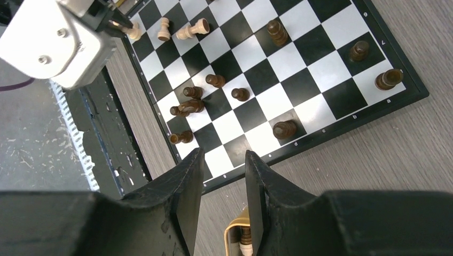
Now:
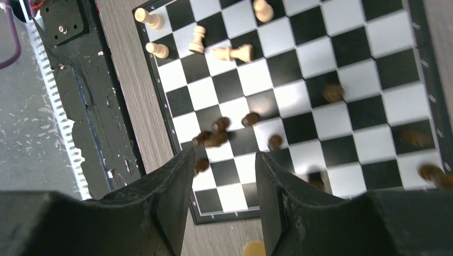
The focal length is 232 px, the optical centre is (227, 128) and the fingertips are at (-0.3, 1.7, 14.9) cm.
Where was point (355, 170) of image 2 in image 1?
[318, 99]
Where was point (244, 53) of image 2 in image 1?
[200, 26]
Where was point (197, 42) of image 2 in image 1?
[163, 30]
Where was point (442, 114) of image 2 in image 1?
[380, 26]
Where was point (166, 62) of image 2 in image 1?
[145, 56]
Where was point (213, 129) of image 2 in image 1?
[190, 99]
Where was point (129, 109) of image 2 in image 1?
[124, 108]
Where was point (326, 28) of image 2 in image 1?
out of view
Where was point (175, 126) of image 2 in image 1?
[160, 108]
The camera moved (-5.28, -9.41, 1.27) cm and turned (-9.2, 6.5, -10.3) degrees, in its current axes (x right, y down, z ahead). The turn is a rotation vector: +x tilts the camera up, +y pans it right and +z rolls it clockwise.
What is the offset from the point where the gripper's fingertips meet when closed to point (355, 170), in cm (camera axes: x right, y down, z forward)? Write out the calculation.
Match in image 1: (318, 99)
Lens distortion: small
Without the rotation = (318, 99) rotated by (9.2, -6.5, 10.3) degrees = (298, 77)
Parallax in y = 77 − 170 = -93 px
Pixels from centre = 77 − 128 = -51 px
Depth = (focal length × move down − pixels from centre × move ahead) ÷ parallax = (232 × (-9.41) − (-51) × 1.27) ÷ (-93) = (-2183.12 − (-64.77)) ÷ (-93) = -2118.35 ÷ (-93) = 22.8 cm
Right of the camera = (x − centre x) × depth ÷ focal length = (355 − 227) × 22.8 ÷ 232 = 12.6 cm
Down from the camera = (y − centre y) × depth ÷ focal length = (170 − 128) × 22.8 ÷ 232 = 4.1 cm
From the fingertips = (right, down, depth) − fingertips = (12.6, 4.1, 22.8) − (-0.3, 1.7, 14.9) = (12.9, 2.4, 7.9) cm
Between the fingers? no
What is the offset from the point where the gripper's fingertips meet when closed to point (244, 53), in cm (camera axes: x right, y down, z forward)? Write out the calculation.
Match in image 1: (200, 26)
Lens distortion: small
Without the rotation = (200, 26) rotated by (9.2, -6.5, 10.3) degrees = (194, -31)
Parallax in y = -31 − 53 = -84 px
Pixels from centre = -31 − 128 = -159 px
Depth = (focal length × move down − pixels from centre × move ahead) ÷ parallax = (232 × (-9.41) − (-159) × 1.27) ÷ (-84) = (-2183.12 − (-201.93)) ÷ (-84) = -1981.19 ÷ (-84) = 23.6 cm
Right of the camera = (x − centre x) × depth ÷ focal length = (244 − 227) × 23.6 ÷ 232 = 1.7 cm
Down from the camera = (y − centre y) × depth ÷ focal length = (53 − 128) × 23.6 ÷ 232 = -7.6 cm
From the fingertips = (right, down, depth) − fingertips = (1.7, -7.6, 23.6) − (-0.3, 1.7, 14.9) = (2.0, -9.3, 8.7) cm
Between the fingers? no
